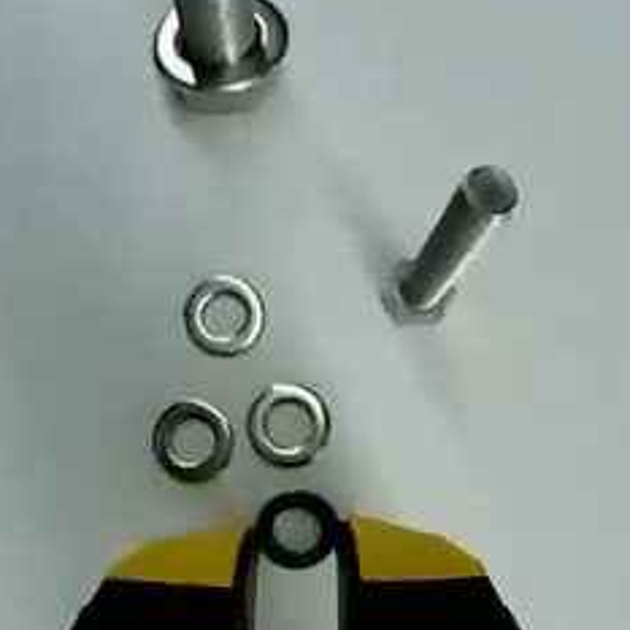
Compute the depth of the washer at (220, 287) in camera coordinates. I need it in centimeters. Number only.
14

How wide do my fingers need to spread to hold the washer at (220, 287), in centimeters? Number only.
2

